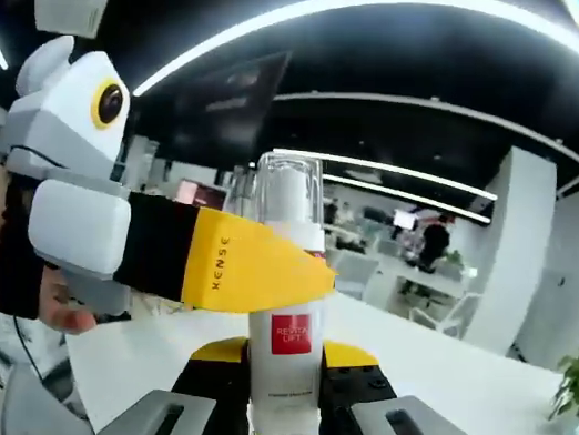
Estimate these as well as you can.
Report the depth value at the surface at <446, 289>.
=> 2.05 m
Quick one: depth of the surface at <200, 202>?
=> 0.74 m
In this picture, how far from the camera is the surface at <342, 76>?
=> 2.52 m
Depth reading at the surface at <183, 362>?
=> 0.40 m
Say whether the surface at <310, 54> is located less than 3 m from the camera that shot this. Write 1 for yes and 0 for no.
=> 1
